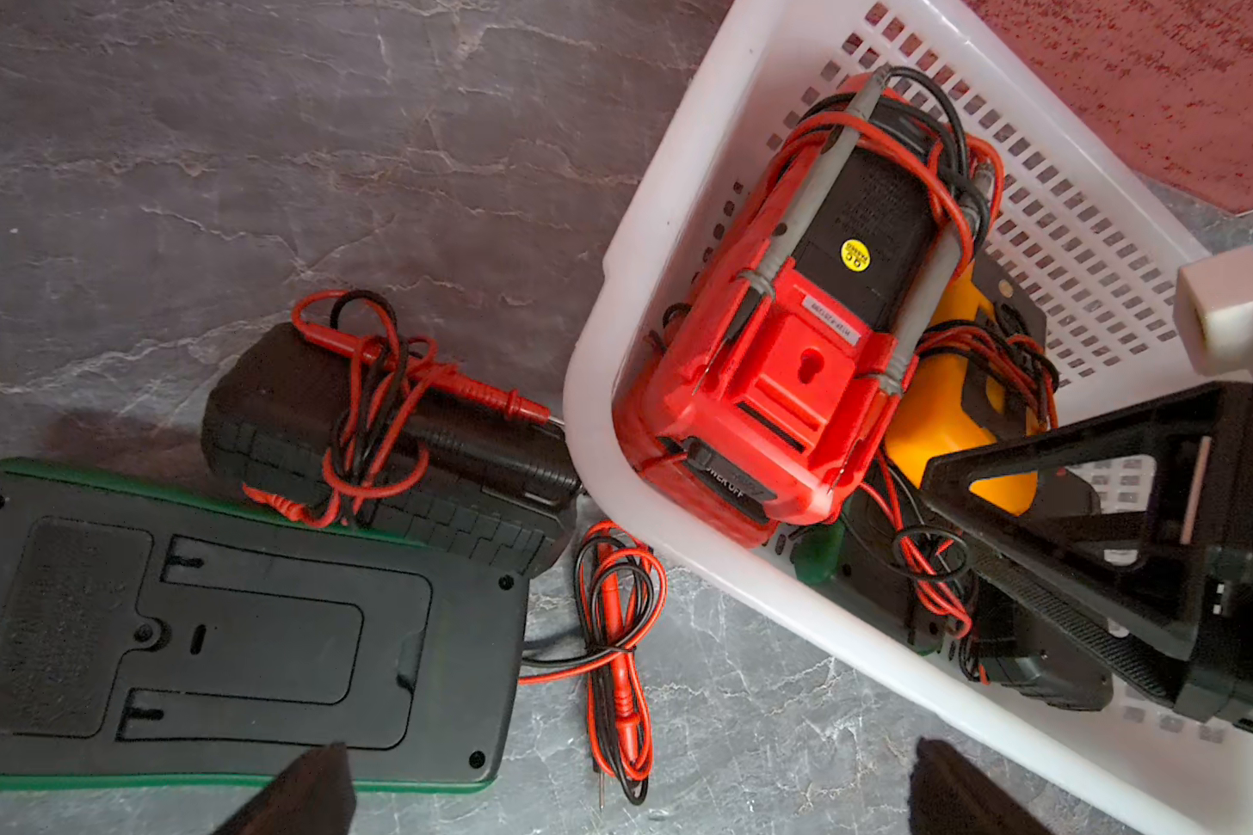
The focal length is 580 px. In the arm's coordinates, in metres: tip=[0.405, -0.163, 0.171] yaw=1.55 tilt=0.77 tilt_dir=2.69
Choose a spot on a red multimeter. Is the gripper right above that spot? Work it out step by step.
Red multimeter: at (790, 362)
Where the gripper would land: (498, 670)
Offset right in the picture ≈ 0.083 m
Offset up in the picture ≈ 0.097 m
Picture right, in the arm's axes = (cos(yaw), sin(yaw)) = (cos(1.55), sin(1.55)) = (0.021, 1.000)
Picture up, in the arm's axes = (-sin(yaw), cos(yaw)) = (-1.000, 0.021)
Move = offset right × picture right + offset up × picture up = 0.083 × (0.021, 1.000) + 0.097 × (-1.000, 0.021) = (-0.095, 0.085) m
Goal = tip + move = (0.405, -0.163) + (-0.095, 0.085) = (0.310, -0.078) m
Length of the move = √((-0.095)² + 0.085²) = 0.127 m
Lined up (within 0.02 m)? 0.127 ≥ 0.02, so no
